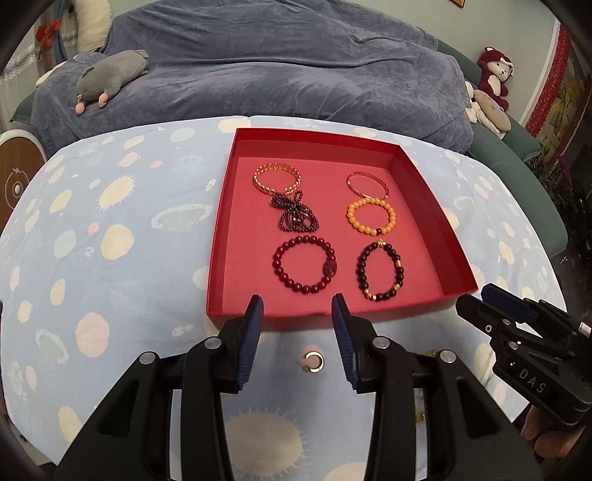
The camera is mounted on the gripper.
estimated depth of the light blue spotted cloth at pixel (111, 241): 20 cm
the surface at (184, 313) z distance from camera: 17 cm
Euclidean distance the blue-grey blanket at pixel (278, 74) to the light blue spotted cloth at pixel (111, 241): 84 cm
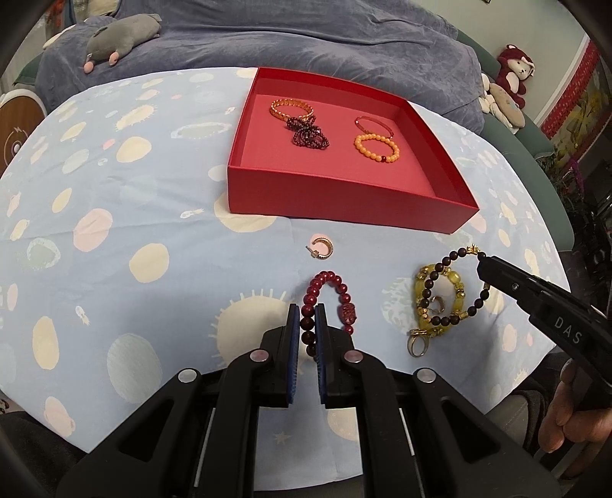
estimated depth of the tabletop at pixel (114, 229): 15 cm
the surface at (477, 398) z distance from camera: 14 cm
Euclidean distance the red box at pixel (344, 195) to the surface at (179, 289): 14 cm
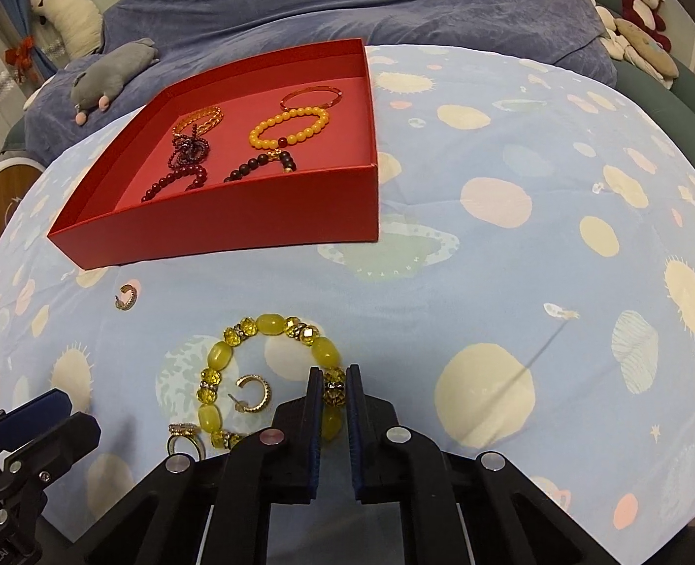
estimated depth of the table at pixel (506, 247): 15 cm
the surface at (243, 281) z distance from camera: 16 cm
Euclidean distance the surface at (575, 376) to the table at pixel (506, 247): 8 cm
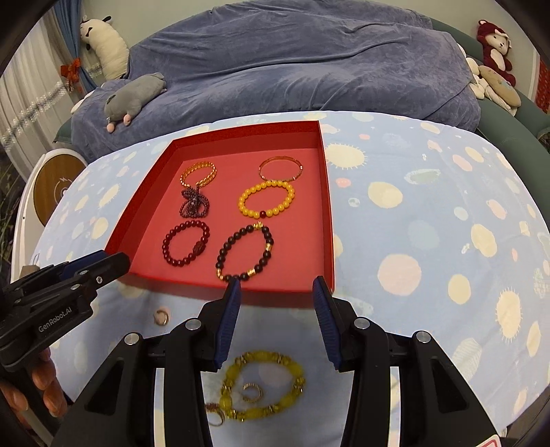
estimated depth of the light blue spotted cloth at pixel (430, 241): 19 cm
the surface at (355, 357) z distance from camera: 6 cm
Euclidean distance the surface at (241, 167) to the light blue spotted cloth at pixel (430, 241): 27 cm
